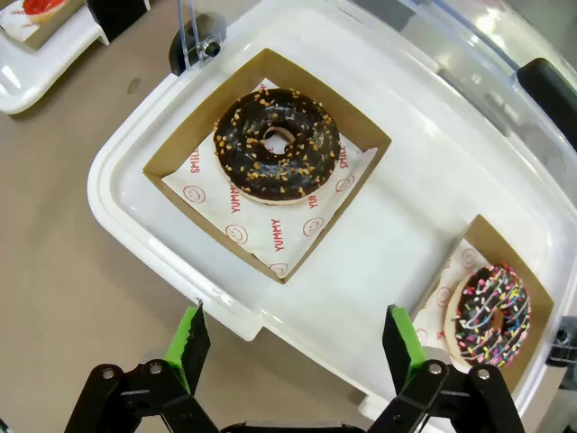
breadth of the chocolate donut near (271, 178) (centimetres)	9
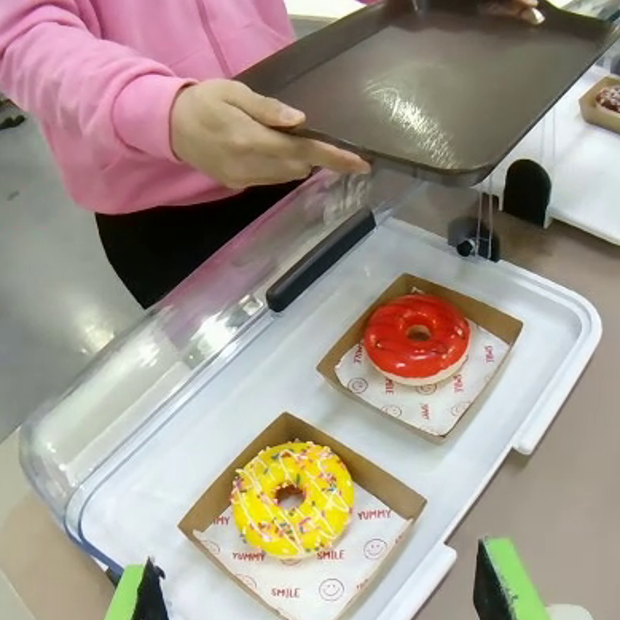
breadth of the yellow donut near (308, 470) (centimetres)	9
